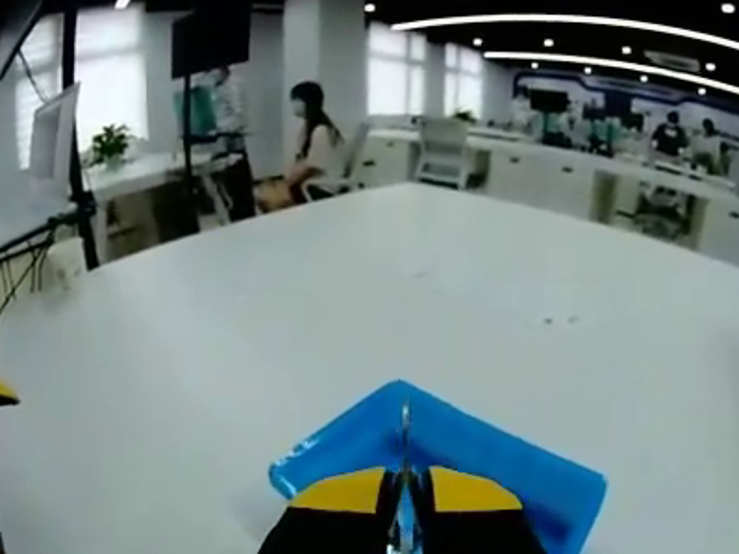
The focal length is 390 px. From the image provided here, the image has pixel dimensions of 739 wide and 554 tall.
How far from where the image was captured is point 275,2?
3.828 meters

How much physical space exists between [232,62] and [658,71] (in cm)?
549.8

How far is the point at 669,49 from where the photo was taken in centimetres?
340.6

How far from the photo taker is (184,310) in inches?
18.63

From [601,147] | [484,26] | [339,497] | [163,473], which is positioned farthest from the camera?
[484,26]

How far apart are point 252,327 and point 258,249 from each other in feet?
0.868

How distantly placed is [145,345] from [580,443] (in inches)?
17.88

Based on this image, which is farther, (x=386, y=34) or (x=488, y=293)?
(x=386, y=34)

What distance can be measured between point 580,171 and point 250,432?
8.241 feet

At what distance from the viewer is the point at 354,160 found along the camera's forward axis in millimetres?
2349

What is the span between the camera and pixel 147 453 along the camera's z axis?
0.849 ft

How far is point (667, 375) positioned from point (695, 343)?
10.5cm

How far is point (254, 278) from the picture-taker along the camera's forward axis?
559 mm

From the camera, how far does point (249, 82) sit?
4254mm

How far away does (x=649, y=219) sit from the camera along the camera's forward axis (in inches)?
134.24

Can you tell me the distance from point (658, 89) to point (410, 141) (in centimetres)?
416.3

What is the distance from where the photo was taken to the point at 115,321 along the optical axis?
17.48 inches

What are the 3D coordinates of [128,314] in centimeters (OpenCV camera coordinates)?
(-33.0, 4.9, 46.2)

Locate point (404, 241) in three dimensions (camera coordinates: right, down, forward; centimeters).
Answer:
(6.2, -6.3, 69.5)

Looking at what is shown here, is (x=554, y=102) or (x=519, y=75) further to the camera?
(x=519, y=75)

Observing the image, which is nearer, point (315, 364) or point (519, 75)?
point (315, 364)

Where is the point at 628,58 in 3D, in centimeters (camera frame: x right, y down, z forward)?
(357.0, -313.1, 399.0)

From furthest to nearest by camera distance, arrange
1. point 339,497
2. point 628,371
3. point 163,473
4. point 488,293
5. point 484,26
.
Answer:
point 484,26
point 488,293
point 628,371
point 163,473
point 339,497
